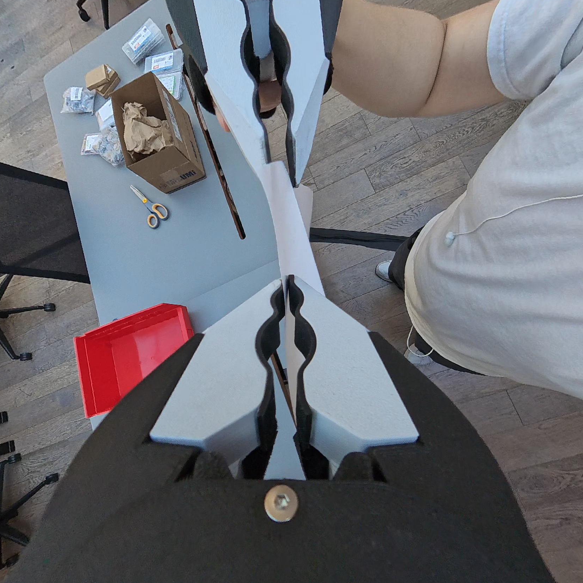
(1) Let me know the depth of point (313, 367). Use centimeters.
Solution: Roughly 8.2 cm from the viewpoint.
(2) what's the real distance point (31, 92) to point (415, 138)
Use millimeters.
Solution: Estimated: 3033 mm.
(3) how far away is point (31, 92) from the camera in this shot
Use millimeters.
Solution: That's 2413 mm.
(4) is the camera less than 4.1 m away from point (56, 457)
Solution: yes
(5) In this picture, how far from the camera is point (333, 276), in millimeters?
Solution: Looks like 1582 mm.
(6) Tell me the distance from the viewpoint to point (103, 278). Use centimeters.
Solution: It's roughly 100.9 cm from the lens.
